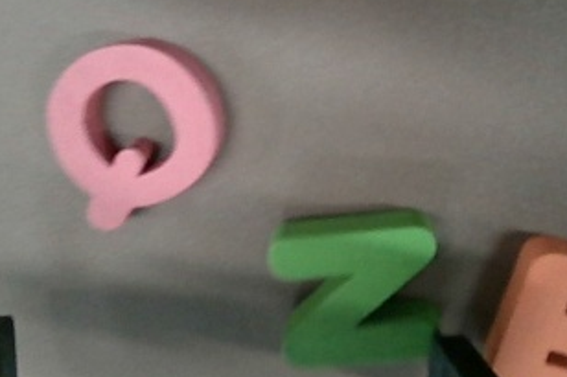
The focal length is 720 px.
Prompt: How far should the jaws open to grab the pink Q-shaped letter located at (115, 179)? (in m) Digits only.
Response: 0.035

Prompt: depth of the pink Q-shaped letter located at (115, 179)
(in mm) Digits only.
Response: 141

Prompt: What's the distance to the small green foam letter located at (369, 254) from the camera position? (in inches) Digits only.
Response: 5.4

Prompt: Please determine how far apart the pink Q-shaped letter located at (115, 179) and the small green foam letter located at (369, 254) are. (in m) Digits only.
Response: 0.052

